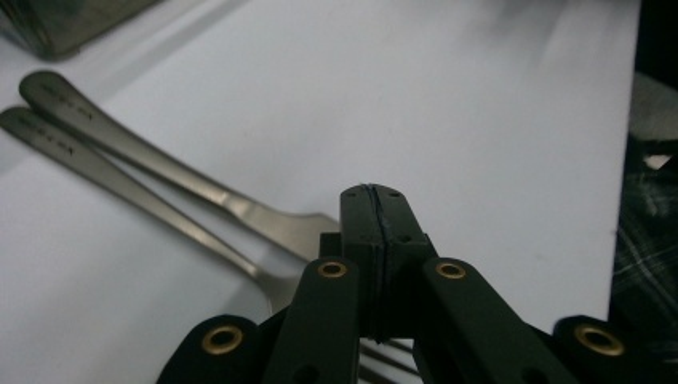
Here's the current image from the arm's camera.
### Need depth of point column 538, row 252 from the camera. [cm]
approximately 15.3 cm

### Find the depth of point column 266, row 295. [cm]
approximately 12.2 cm

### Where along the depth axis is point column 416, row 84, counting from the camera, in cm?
approximately 19.4 cm

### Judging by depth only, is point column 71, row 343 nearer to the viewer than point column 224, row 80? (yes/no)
yes

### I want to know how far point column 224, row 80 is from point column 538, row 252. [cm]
approximately 16.8 cm

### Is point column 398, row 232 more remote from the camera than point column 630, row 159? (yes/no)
no

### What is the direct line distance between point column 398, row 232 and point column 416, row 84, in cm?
approximately 13.4 cm

